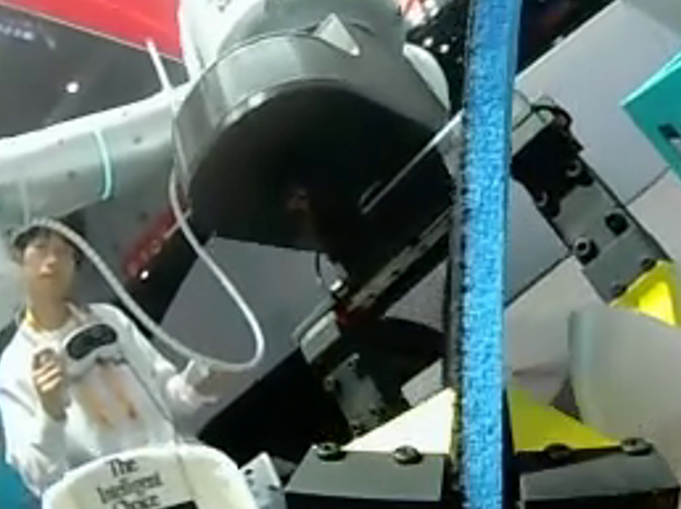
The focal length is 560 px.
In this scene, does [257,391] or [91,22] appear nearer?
[257,391]

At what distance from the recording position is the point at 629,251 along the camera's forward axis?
5.45 inches

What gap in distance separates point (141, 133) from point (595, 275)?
2.011ft

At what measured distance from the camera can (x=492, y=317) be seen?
3.38 inches

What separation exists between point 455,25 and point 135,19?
4.583 metres

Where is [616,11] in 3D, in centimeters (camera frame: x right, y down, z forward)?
(123.3, -111.7, 216.5)

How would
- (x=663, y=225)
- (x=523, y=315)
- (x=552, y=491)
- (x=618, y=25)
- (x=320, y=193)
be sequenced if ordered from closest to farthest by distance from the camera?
(x=552, y=491)
(x=320, y=193)
(x=663, y=225)
(x=523, y=315)
(x=618, y=25)

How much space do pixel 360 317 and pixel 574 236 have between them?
0.088 metres

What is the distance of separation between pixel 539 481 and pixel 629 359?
3.4 centimetres

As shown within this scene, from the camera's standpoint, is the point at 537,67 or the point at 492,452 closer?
the point at 492,452

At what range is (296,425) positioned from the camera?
2.852 meters

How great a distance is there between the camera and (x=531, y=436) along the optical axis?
9.2 centimetres

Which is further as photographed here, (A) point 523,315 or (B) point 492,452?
(A) point 523,315

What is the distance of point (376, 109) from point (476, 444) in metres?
0.109

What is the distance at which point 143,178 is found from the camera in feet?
2.175

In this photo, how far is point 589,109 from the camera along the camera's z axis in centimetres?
227.0

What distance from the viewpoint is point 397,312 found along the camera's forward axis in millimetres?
208

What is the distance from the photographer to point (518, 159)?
16.0 centimetres

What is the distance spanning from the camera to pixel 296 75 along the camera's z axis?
0.488 feet

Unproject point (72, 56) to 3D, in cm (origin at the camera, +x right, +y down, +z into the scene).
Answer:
(-325.7, -213.5, 575.1)

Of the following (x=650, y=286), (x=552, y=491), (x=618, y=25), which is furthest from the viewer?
(x=618, y=25)

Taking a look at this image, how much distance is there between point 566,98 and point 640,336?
2.502 m

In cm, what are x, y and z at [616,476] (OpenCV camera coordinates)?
(4.0, 3.6, 7.4)
